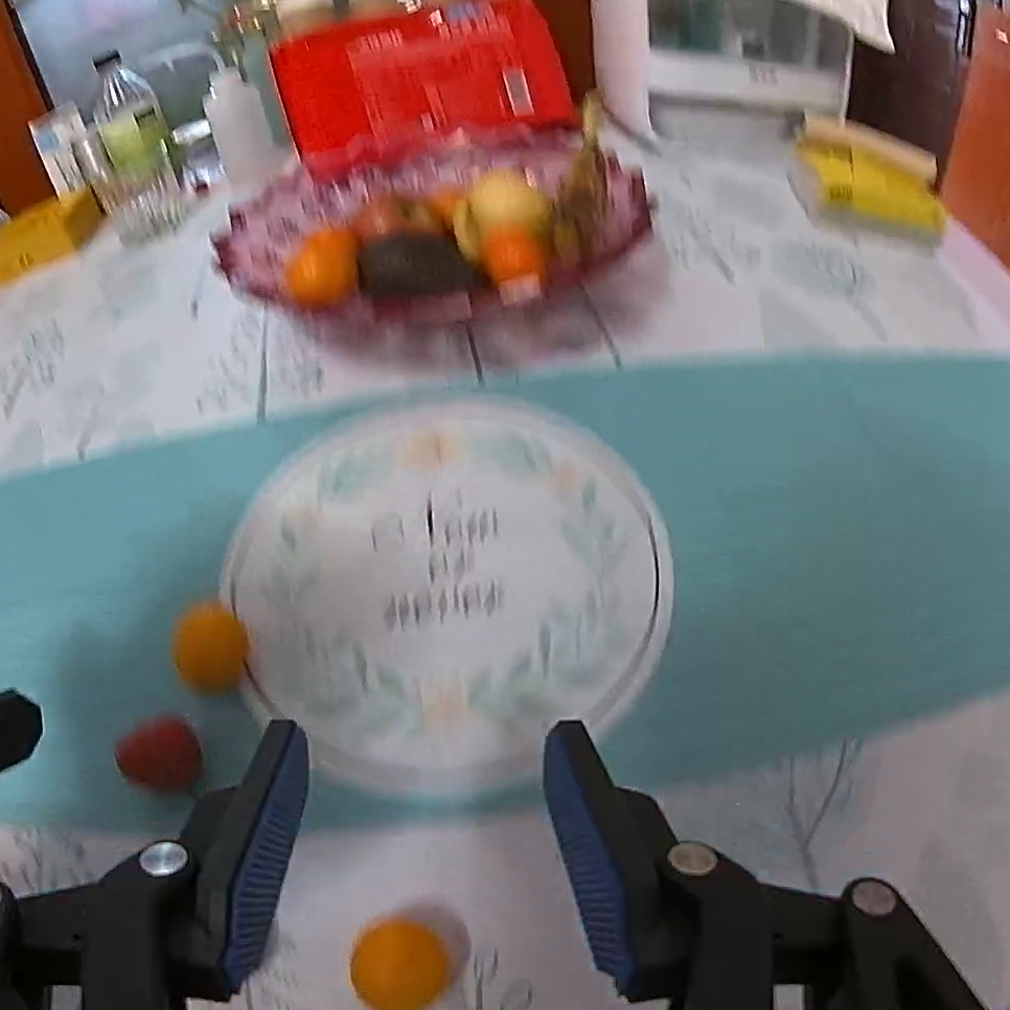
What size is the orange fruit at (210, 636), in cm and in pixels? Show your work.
True span ≈ 3.8 cm
Edge pixels: (210, 601), (210, 691)
Span in pixels = 691 − 601 = 90 px
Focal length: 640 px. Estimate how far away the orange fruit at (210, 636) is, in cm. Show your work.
Distance = focal length × true span ÷ span in pixels = 640 × 3.8 ÷ 90 = 27.0 cm
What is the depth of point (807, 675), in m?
0.23
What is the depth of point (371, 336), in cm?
38.2
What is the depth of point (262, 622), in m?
0.28
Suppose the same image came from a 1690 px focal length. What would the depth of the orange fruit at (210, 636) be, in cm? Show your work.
Distance = focal length × true span ÷ span in pixels = 1690 × 3.8 ÷ 90 = 71.4 cm
